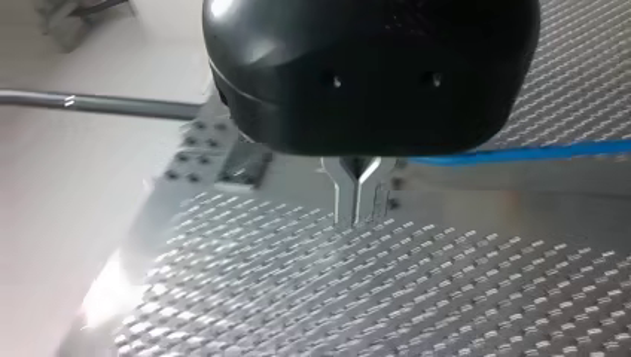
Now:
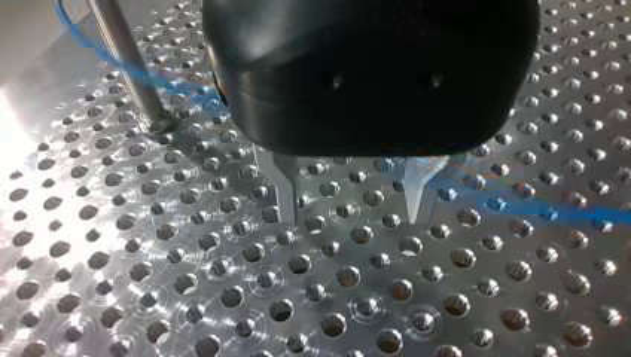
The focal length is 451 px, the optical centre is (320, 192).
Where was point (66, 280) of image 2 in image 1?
out of view
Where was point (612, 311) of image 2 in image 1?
out of view
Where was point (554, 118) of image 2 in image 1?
out of view
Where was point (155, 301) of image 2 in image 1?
out of view
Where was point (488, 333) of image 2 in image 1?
out of view
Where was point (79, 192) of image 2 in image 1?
out of view
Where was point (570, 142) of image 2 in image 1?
out of view
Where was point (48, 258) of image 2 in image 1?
out of view
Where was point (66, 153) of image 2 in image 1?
out of view
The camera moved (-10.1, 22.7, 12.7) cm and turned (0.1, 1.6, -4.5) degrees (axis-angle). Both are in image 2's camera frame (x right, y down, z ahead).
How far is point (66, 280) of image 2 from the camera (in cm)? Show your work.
In image 1: out of view, so can't triangulate
Depth by eye ≈ 18.3 cm
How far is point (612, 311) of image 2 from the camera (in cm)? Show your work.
In image 1: out of view, so can't triangulate
Depth by eye ≈ 15.8 cm
